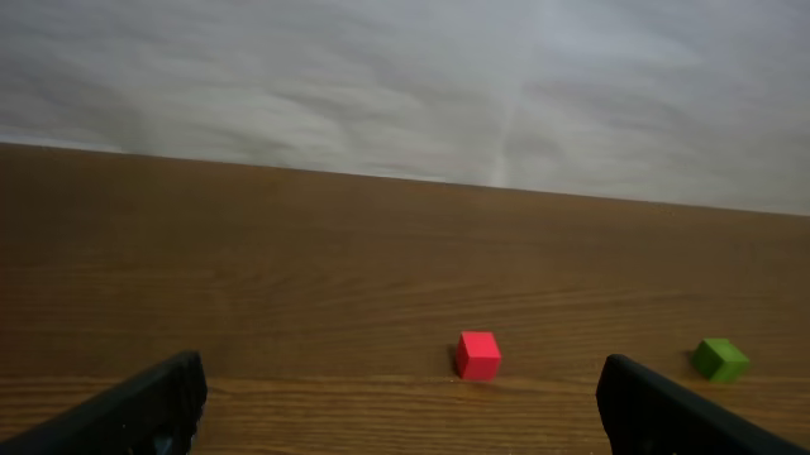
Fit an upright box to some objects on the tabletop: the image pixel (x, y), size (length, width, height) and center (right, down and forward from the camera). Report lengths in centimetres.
red cube: [477, 355]; [2.7, 2.5, 2.7]; [5.5, 10.3, 32.4] cm

